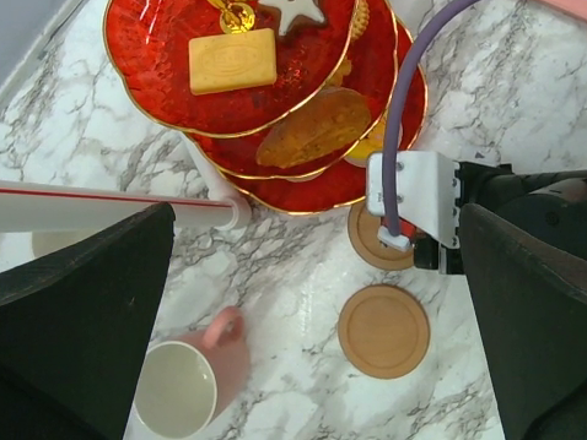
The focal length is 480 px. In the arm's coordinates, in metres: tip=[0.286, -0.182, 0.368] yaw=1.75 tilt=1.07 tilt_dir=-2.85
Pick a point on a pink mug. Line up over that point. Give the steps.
Pink mug: pixel (194, 371)
Spot straight below the gripper: (400, 235)
Gap right in the image ≈ -0.214 m
Gap up in the image ≈ -0.140 m
Image right, in the arm's axes = (cos(yaw), sin(yaw)) = (cos(1.75), sin(1.75)) = (-0.178, 0.984)
Image up, in the arm's axes = (-sin(yaw), cos(yaw)) = (-0.984, -0.178)
Move = gap right × image right + gap up × image up = -0.214 × (-0.178, 0.984) + (-0.140) × (-0.984, -0.178) = (0.176, -0.186) m
Target = tip + move = (0.286, -0.182) + (0.176, -0.186) = (0.462, -0.368) m
Length of the move = √(0.176² + (-0.186)²) = 0.256 m
Lined up to begin with (within 0.02 m)? 0.256 ≥ 0.02, so no
